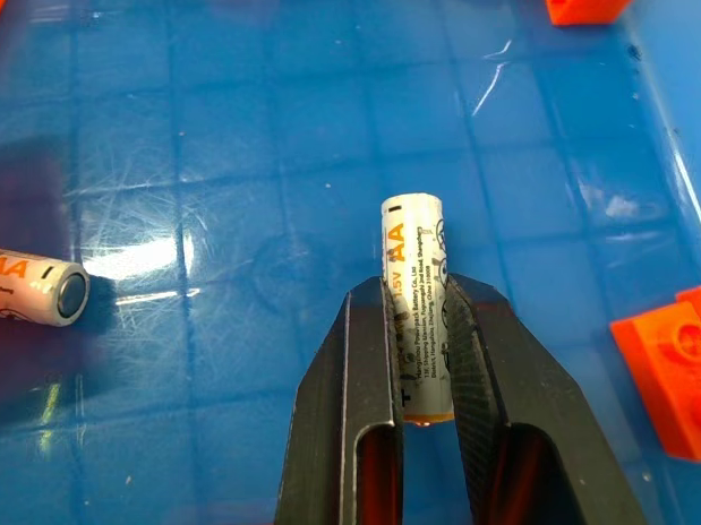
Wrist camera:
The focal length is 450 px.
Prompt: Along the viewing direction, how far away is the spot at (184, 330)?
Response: About 120 millimeters

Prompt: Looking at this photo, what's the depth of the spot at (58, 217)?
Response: About 129 millimeters

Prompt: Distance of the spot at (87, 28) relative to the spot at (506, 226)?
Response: About 151 millimeters

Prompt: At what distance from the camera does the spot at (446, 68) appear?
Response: About 148 millimeters

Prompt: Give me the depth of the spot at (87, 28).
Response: About 147 millimeters

